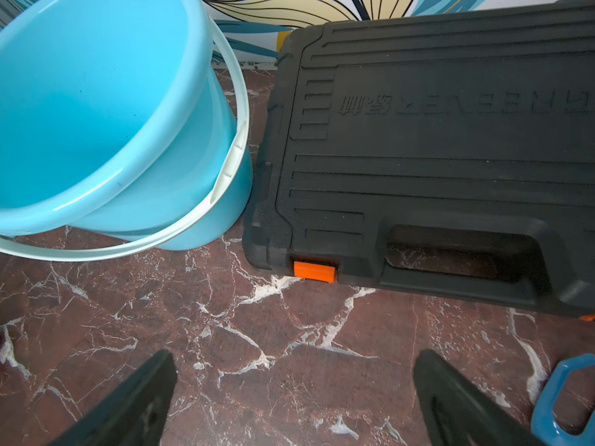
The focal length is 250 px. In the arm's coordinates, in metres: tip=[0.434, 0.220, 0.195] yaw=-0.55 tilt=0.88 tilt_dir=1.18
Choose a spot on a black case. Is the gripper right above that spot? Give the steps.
Black case: at (467, 131)
Going straight down, the gripper lands at: (326, 345)
Gap right in the image ≈ 0.134 m
Gap up in the image ≈ 0.163 m
Image right, in the arm's axes = (cos(yaw), sin(yaw)) = (cos(-0.55), sin(-0.55)) = (0.853, -0.523)
Image up, in the arm's axes = (-sin(yaw), cos(yaw)) = (0.523, 0.853)
Move = gap right * image right + gap up * image up = 0.134 * (0.853, -0.523) + 0.163 * (0.523, 0.853) = (0.200, 0.069) m
New position = tip + move = (0.434, 0.220) + (0.200, 0.069) = (0.634, 0.289) m
Length of the move = sqrt(0.200^2 + 0.069^2) = 0.212 m
Lined up (within 0.02 m)? 0.212 >= 0.02, so no
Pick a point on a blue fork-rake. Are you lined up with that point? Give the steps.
Blue fork-rake: at (546, 429)
Going straight down, the gripper lands at: (326, 345)
Gap right in the image ≈ 0.173 m
Gap up in the image ≈ -0.053 m
Image right, in the arm's axes = (cos(yaw), sin(yaw)) = (cos(-0.55), sin(-0.55)) = (0.853, -0.523)
Image up, in the arm's axes = (-sin(yaw), cos(yaw)) = (0.523, 0.853)
Move = gap right * image right + gap up * image up = 0.173 * (0.853, -0.523) + (-0.053) * (0.523, 0.853) = (0.120, -0.136) m
New position = tip + move = (0.434, 0.220) + (0.120, -0.136) = (0.554, 0.084) m
Length of the move = sqrt(0.120^2 + (-0.136)^2) = 0.181 m
Lined up (within 0.02 m)? 0.181 >= 0.02, so no
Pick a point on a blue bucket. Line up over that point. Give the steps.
Blue bucket: at (90, 131)
Going straight down, the gripper lands at: (326, 345)
Gap right in the image ≈ -0.249 m
Gap up in the image ≈ 0.203 m
Image right, in the arm's axes = (cos(yaw), sin(yaw)) = (cos(-0.55), sin(-0.55)) = (0.853, -0.523)
Image up, in the arm's axes = (-sin(yaw), cos(yaw)) = (0.523, 0.853)
Move = gap right * image right + gap up * image up = -0.249 * (0.853, -0.523) + 0.203 * (0.523, 0.853) = (-0.106, 0.303) m
New position = tip + move = (0.434, 0.220) + (-0.106, 0.303) = (0.328, 0.523) m
Length of the move = sqrt((-0.106)^2 + 0.303^2) = 0.321 m
Lined up before moving (within 0.02 m)? 0.321 >= 0.02, so no
